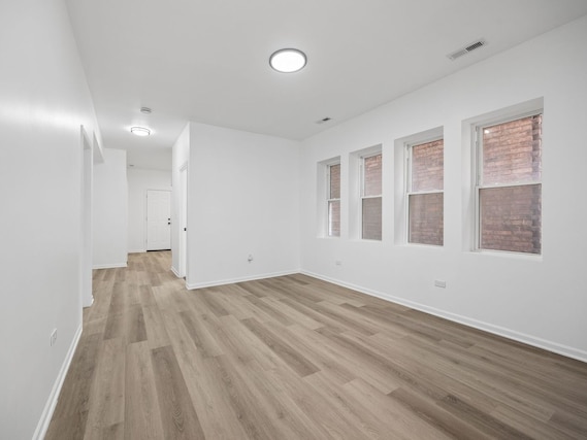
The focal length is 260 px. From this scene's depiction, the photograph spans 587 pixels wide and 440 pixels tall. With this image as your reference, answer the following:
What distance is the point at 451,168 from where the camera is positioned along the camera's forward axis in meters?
3.08

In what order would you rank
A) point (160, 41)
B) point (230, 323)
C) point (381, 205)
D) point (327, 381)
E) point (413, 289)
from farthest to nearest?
1. point (381, 205)
2. point (413, 289)
3. point (230, 323)
4. point (160, 41)
5. point (327, 381)

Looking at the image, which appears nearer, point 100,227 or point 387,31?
point 387,31

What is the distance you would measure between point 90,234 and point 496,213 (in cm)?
503

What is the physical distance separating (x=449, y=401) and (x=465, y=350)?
2.67 feet

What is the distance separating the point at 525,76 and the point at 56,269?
4.25 metres

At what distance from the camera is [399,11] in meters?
2.13

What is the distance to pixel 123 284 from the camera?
4452mm

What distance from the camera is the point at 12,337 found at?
3.37 ft

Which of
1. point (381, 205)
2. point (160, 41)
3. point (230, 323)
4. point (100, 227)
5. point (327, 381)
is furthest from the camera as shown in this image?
point (100, 227)

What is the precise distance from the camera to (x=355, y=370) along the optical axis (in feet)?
6.73

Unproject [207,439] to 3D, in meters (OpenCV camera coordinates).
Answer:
(-0.46, 1.18, 1.36)

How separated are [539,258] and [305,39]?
2.95 meters

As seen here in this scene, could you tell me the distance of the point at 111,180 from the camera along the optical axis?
5897 mm

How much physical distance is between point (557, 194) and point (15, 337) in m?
3.82

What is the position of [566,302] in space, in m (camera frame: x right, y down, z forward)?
(2.30, 0.70, 2.33)

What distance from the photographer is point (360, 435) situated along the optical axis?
1.44 meters

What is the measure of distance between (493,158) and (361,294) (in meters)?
2.40

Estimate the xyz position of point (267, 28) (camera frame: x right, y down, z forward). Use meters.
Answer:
(-0.23, -1.67, 2.24)

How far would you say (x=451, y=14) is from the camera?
7.15ft

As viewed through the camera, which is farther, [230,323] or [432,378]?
[230,323]

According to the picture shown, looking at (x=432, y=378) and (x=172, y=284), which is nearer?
(x=432, y=378)

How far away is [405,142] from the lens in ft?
12.3
